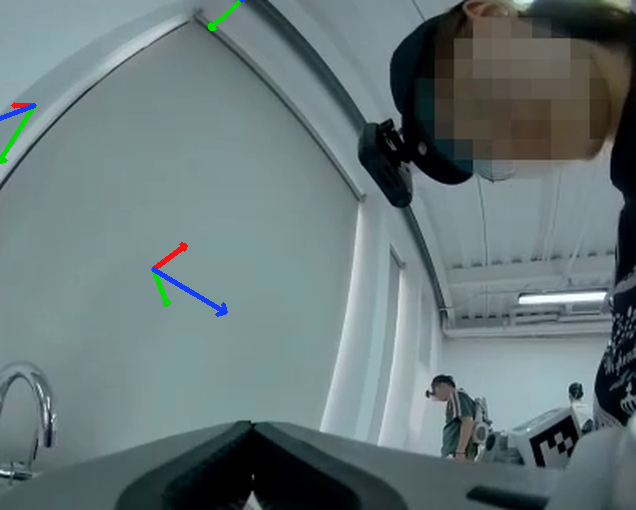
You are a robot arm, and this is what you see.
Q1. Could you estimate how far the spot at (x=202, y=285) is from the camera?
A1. Estimated at 70.4cm.

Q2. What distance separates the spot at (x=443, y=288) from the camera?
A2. Maybe 350.0cm.

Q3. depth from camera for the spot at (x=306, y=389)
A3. The spot at (x=306, y=389) sits about 106.5cm away.

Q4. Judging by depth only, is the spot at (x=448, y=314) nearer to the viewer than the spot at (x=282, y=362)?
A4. No

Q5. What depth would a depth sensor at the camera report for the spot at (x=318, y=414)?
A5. Close to 112.8cm.

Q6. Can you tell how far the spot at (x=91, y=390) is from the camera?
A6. Around 35.0cm.

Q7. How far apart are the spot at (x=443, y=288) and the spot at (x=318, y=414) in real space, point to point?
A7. Approximately 301.0cm.

